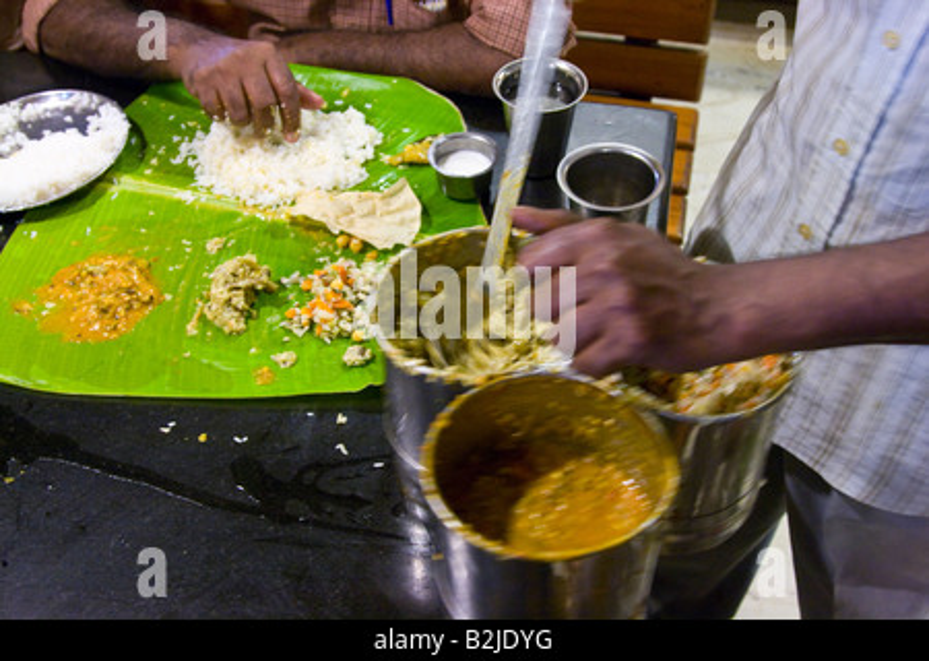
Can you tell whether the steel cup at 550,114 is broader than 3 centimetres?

yes

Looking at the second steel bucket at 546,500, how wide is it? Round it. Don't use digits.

fourteen centimetres

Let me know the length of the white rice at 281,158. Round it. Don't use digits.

sixteen centimetres

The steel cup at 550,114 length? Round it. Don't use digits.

nine centimetres

